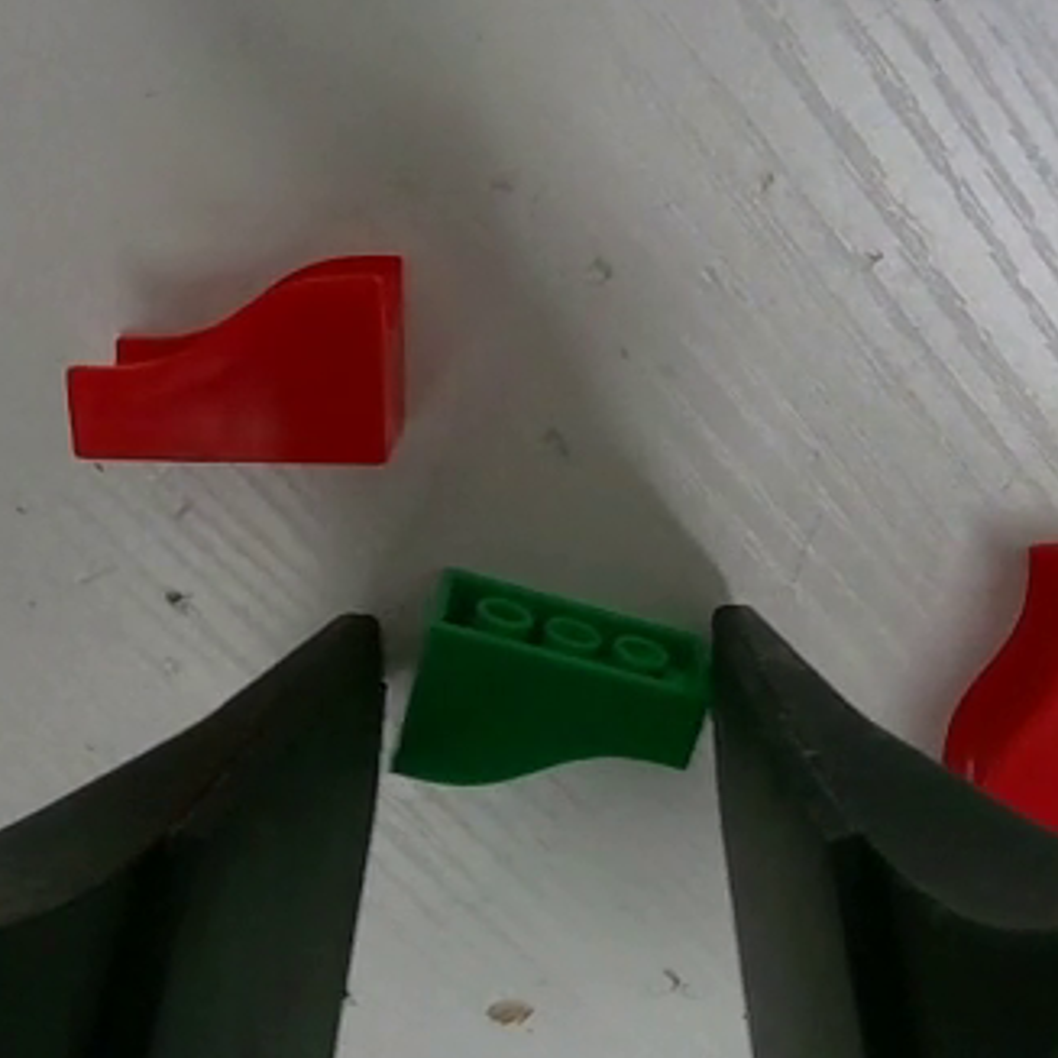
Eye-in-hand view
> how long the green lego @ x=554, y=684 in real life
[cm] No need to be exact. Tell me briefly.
Measured end to end, the green lego @ x=554, y=684 is approximately 3 cm.
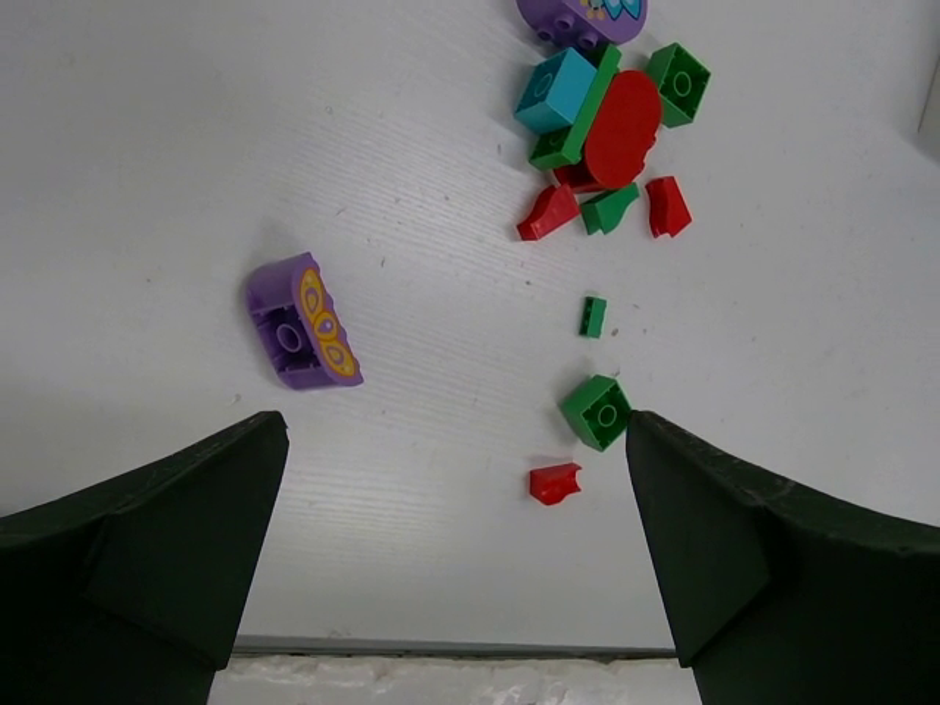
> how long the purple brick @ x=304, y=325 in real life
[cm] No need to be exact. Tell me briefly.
Measured end to end, the purple brick @ x=304, y=325 is approximately 6 cm.
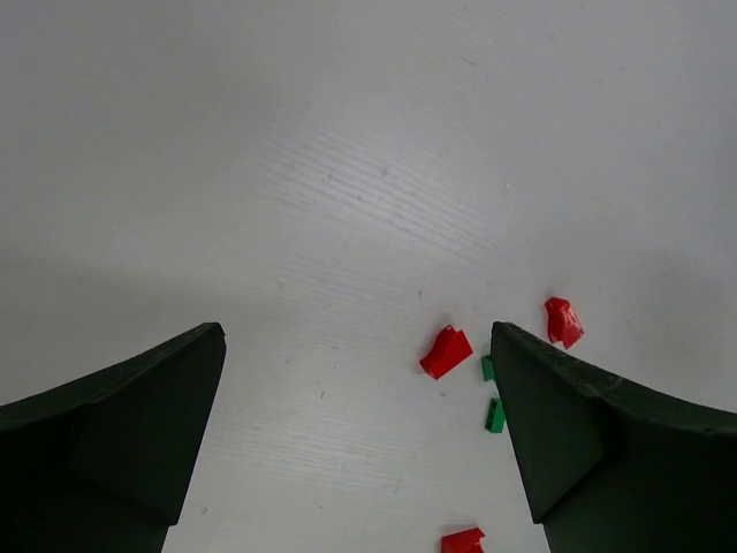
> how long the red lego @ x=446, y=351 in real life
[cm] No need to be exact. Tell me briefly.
Measured end to end, the red lego @ x=446, y=351 is approximately 4 cm.
